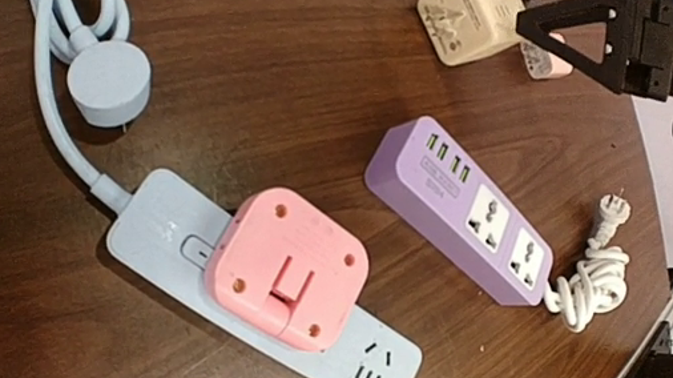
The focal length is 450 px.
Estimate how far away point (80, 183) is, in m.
0.18
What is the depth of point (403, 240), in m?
0.28
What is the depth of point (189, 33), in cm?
21.4
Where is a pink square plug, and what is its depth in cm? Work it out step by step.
Location: (287, 269)
Opposite edges: (256, 327), (323, 214)
Apparent size = sqrt((323 - 256)^2 + (327 - 214)^2) = 131 px
Actual size: about 5.7 cm
Distance = focal length * actual size / apparent size = 450 * 5.7 / 131 = 19.6 cm
